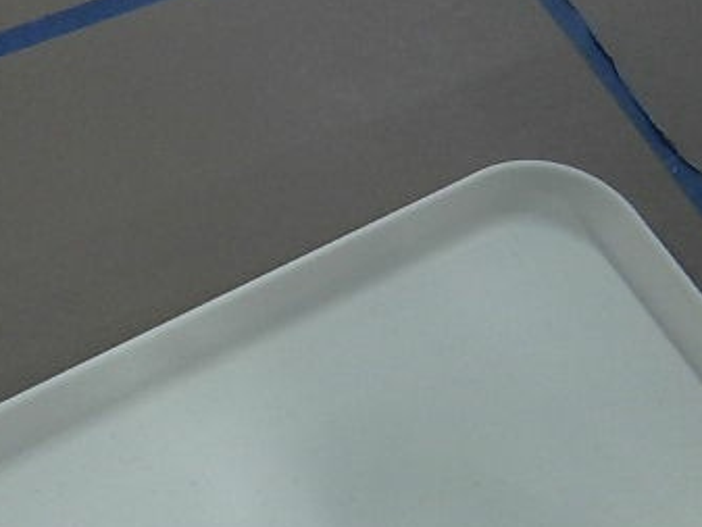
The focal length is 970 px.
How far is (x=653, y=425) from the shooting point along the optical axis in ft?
0.912

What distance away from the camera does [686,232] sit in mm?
311

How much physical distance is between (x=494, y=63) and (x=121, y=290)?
0.484ft

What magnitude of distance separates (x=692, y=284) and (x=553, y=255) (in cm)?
4.1

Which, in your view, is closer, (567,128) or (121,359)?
(121,359)

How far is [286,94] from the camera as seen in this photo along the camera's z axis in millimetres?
324

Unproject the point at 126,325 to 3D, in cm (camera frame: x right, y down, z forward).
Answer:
(-6.6, 1.8, 28.3)

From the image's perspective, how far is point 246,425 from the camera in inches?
10.63

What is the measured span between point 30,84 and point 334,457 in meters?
0.160

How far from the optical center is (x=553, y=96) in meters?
0.331

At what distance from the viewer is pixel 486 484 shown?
10.53 inches

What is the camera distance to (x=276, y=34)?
0.335m

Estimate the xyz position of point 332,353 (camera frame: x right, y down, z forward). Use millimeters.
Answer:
(-5, 26, 281)

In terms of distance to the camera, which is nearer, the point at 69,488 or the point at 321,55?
the point at 69,488

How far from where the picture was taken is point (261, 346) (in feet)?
0.921

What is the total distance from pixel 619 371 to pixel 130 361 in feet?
0.463

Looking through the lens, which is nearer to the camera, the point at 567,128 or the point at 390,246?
the point at 390,246

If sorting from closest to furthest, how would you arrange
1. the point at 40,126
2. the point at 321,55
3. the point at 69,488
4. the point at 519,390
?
the point at 69,488 → the point at 519,390 → the point at 40,126 → the point at 321,55

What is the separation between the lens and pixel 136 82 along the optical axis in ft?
1.057

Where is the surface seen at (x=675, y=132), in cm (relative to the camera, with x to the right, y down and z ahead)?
(10.8, -4.3, 32.8)

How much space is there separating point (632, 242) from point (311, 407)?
0.110m

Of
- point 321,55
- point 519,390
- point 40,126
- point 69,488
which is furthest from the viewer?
point 321,55

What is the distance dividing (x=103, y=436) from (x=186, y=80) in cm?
12.4
